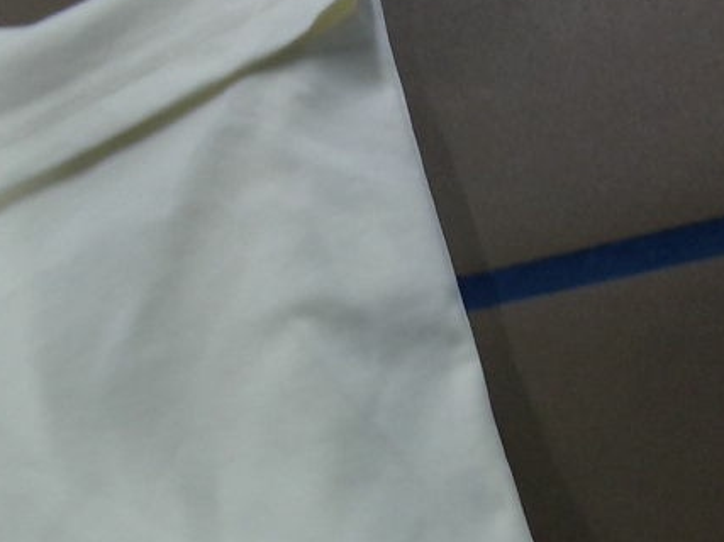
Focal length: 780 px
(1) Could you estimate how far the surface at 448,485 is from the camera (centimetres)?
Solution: 20.1 centimetres
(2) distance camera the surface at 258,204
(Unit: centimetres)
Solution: 21.7 centimetres
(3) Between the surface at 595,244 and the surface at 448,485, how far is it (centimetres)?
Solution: 7.4 centimetres
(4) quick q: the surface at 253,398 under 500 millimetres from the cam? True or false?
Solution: true
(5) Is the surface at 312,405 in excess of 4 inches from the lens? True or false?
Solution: true
